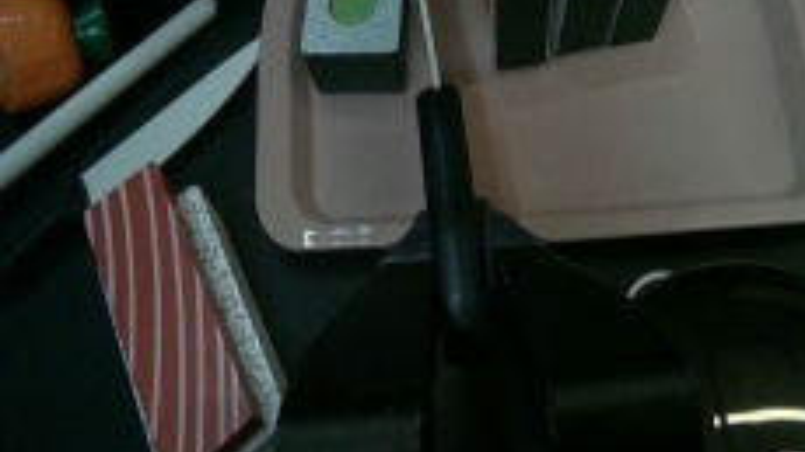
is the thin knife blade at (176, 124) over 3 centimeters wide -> no
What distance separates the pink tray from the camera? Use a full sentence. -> The pink tray appears at a camera distance of 21.8 centimeters.
